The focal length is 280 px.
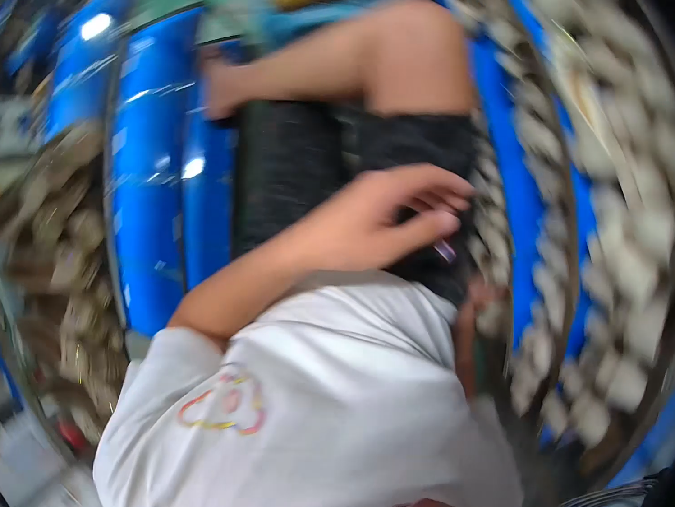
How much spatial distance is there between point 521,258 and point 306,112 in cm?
58.5

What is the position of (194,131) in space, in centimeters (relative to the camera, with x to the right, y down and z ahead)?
(-38.2, -33.7, 62.7)

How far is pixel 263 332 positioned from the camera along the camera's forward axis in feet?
0.91

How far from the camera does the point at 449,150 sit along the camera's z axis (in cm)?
31.8

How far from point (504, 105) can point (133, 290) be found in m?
1.28

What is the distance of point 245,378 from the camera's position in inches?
8.75

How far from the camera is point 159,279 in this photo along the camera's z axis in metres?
0.82

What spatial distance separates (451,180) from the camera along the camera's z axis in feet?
0.75

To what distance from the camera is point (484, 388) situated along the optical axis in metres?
1.01

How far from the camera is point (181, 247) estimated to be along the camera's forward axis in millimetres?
699

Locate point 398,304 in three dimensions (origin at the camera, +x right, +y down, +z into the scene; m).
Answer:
(0.076, 0.062, 0.332)

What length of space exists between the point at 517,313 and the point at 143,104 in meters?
1.24

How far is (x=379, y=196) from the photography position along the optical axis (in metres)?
0.22

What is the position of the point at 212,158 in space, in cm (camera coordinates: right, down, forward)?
(-50.9, -39.9, 101.2)

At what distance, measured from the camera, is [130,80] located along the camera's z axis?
24.04 inches
